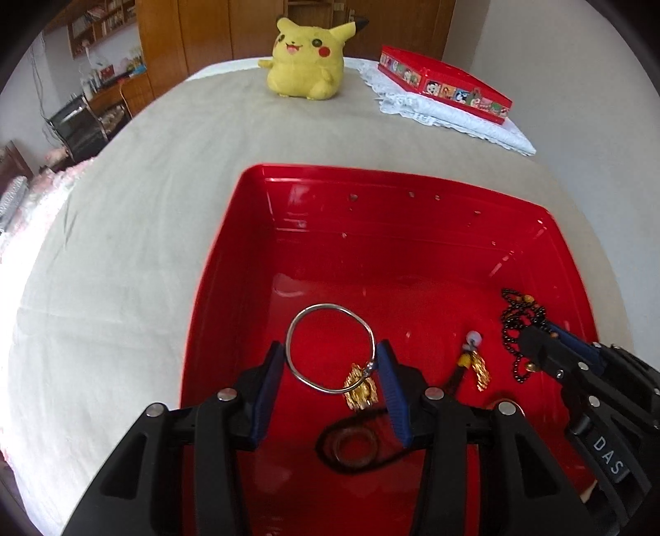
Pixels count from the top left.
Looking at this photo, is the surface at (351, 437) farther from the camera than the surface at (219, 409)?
yes
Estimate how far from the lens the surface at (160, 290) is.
16.9 cm
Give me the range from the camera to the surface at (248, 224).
15.5 cm
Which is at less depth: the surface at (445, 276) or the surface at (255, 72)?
the surface at (445, 276)
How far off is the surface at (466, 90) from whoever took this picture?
32.1 cm
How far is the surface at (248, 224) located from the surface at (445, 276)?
15.5 cm
